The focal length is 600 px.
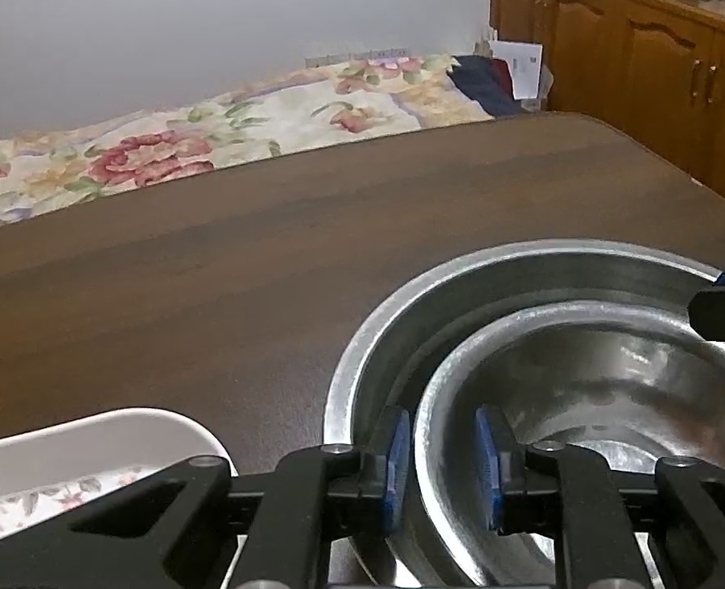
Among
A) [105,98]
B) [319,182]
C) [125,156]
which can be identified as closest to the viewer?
[319,182]

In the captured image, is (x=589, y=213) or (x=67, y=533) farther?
(x=589, y=213)

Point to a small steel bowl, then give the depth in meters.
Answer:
(641, 392), 0.200 meters

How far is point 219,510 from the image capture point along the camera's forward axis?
0.094m

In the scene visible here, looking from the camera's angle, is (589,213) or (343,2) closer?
(589,213)

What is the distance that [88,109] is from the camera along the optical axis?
6.413 ft

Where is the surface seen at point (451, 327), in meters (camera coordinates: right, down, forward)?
(0.029, 0.011, 0.195)

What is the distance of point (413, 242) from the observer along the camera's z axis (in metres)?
0.337

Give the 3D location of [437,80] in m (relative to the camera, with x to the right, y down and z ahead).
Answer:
(0.172, -0.518, 1.384)

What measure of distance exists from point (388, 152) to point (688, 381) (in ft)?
0.962

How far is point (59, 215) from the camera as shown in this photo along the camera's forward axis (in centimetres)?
39.2

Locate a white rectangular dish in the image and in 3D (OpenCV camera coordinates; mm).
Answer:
(38, 448), at (-118, 54, 188)

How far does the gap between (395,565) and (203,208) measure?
0.303 meters

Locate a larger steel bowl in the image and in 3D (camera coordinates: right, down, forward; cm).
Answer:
(521,263), at (5.4, -1.1, 20.2)

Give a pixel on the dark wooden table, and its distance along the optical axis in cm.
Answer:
(199, 247), 34.5 cm

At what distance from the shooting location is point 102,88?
1.935 metres

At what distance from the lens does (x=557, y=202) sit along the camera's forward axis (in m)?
0.368

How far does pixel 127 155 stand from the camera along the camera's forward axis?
1156 mm

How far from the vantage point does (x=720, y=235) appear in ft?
1.085

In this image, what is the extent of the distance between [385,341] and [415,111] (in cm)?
114.9

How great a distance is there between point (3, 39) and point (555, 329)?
2.196 m
